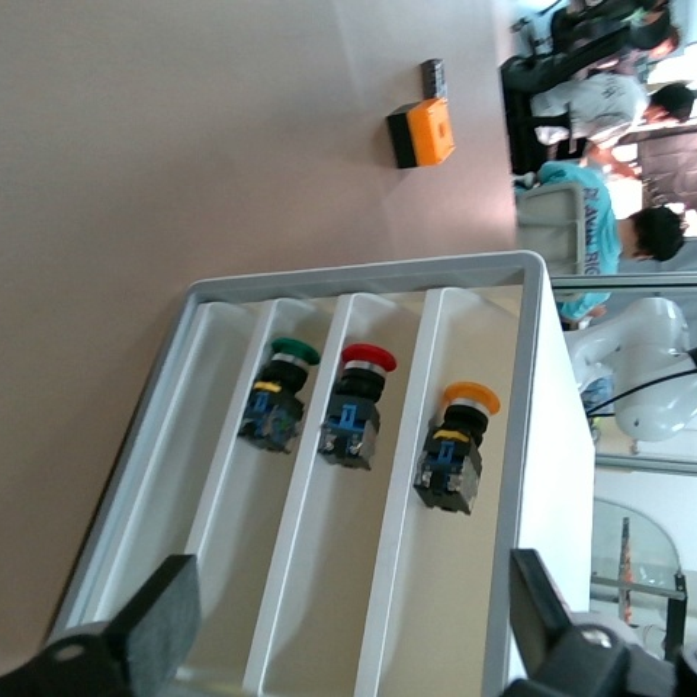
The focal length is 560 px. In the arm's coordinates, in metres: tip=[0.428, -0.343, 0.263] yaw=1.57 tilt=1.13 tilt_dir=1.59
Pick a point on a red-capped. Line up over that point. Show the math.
Red-capped: pixel (355, 404)
Where the gripper would land: left of the image
Error right in the image: about 0.167 m
Error up in the image: about 0.019 m
Image right, in the arm's axes = (cos(yaw), sin(yaw)) = (cos(1.57), sin(1.57)) = (0.001, 1.000)
Image up, in the arm's axes = (-sin(yaw), cos(yaw)) = (-1.000, 0.001)
Move = error right * image right + error up * image up = 0.167 * (0.001, 1.000) + 0.019 * (-1.000, 0.001) = (-0.019, 0.167) m
New position = tip + move = (0.428, -0.343) + (-0.019, 0.167) = (0.409, -0.176) m
Distance to move = sqrt((-0.019)^2 + 0.167^2) = 0.168 m
Lined up before moving (within 0.02 m)? 0.168 >= 0.02, so no
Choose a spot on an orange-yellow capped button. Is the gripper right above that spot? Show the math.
Orange-yellow capped button: pixel (455, 443)
Where the gripper would land: left of the image
Error right in the image: about 0.178 m
Error up in the image: about -0.004 m
Image right, in the arm's axes = (cos(yaw), sin(yaw)) = (cos(1.57), sin(1.57)) = (0.001, 1.000)
Image up, in the arm's axes = (-sin(yaw), cos(yaw)) = (-1.000, 0.001)
Move = error right * image right + error up * image up = 0.178 * (0.001, 1.000) + (-0.004) * (-1.000, 0.001) = (0.004, 0.178) m
New position = tip + move = (0.428, -0.343) + (0.004, 0.178) = (0.432, -0.165) m
Distance to move = sqrt(0.004^2 + 0.178^2) = 0.178 m
Lined up (within 0.02 m)? 0.178 >= 0.02, so no
